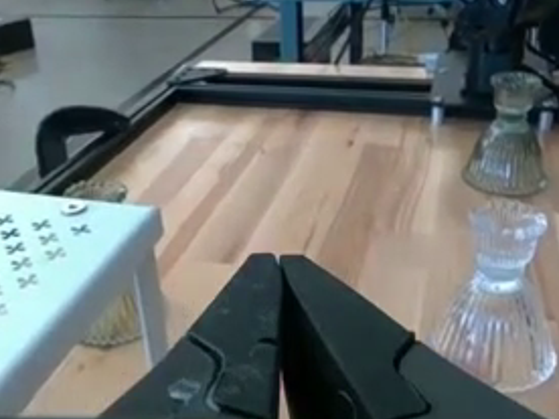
### Checking: how far is the spot at pixel (126,120) from my camera right now?
1: 0.704 m 2: 1.101 m 3: 1.721 m
1

### How far does the spot at pixel (438,79) sit from the spot at pixel (61,130)?
1: 0.432 m 2: 0.267 m
1

### Let me know the depth of the spot at pixel (181,47).
1: 26.587 m 2: 8.096 m 3: 4.467 m 4: 14.671 m
3

